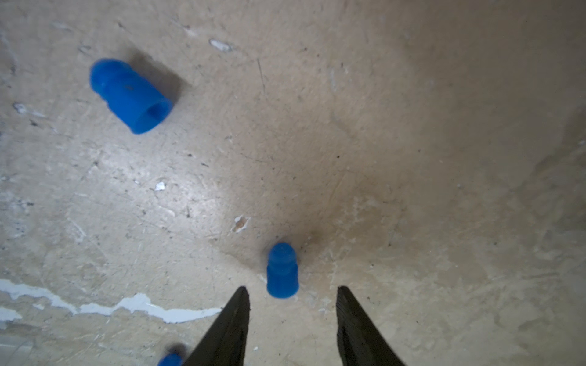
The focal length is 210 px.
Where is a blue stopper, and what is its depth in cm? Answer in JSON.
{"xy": [283, 270], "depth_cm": 9.7}
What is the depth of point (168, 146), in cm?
8.5
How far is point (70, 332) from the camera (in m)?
0.111
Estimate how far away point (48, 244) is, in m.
0.093
